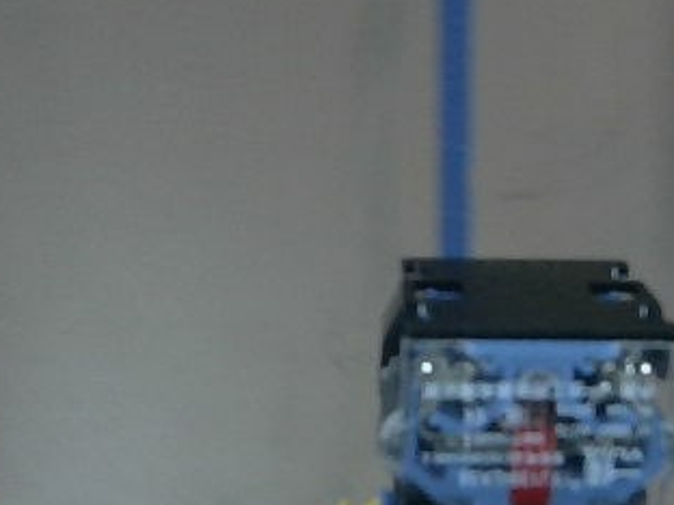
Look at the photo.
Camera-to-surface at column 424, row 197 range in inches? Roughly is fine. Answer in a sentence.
The surface at column 424, row 197 lies at roughly 12 inches from the camera.
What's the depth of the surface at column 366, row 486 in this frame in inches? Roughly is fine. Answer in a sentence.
The z-distance from the camera to the surface at column 366, row 486 is 12 inches.
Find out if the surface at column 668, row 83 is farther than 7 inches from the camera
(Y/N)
Y
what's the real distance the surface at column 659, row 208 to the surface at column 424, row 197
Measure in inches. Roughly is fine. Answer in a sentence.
Between the surface at column 659, row 208 and the surface at column 424, row 197, the distance is 3 inches.
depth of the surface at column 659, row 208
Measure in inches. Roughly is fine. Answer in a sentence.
The surface at column 659, row 208 has a depth from the camera of 12 inches.
